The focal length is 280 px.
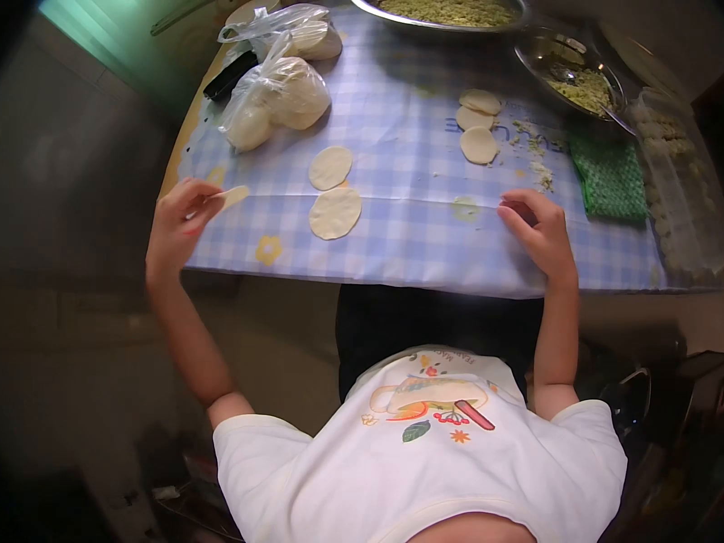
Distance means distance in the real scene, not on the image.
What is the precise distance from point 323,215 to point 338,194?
0.030 metres

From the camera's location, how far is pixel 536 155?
0.280m

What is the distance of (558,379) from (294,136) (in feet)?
1.509

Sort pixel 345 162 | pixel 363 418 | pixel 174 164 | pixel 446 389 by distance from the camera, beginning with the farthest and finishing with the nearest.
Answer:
pixel 174 164, pixel 345 162, pixel 446 389, pixel 363 418

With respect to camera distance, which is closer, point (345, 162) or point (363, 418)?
point (363, 418)

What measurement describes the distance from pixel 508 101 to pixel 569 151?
0.110m

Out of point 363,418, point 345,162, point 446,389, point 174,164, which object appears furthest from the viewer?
point 174,164

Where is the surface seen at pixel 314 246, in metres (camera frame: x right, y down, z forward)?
(-0.054, -0.028, 0.312)

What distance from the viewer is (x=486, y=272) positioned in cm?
27.8

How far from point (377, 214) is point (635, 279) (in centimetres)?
37.4

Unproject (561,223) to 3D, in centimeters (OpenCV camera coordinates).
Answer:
(19.4, -4.6, 21.8)

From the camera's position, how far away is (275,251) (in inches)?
12.59

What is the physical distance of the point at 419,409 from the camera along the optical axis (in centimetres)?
24.9

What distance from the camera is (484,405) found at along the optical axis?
234 mm

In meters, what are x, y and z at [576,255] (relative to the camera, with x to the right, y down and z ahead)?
(0.262, -0.018, 0.266)

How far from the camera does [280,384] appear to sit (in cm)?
123.6

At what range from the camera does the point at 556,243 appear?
218 millimetres

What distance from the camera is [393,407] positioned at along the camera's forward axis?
0.267 m

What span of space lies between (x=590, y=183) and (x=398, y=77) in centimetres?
29.6

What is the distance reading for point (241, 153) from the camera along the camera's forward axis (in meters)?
0.346

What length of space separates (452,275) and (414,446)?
0.579 feet

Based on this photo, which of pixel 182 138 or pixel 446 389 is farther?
pixel 182 138

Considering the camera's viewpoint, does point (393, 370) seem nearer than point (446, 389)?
No
